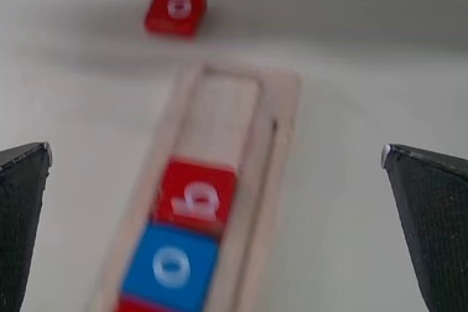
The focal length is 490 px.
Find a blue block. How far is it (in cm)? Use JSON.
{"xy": [171, 269], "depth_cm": 18.8}
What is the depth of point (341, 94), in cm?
24.2
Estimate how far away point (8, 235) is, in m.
0.079
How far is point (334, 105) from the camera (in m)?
0.238
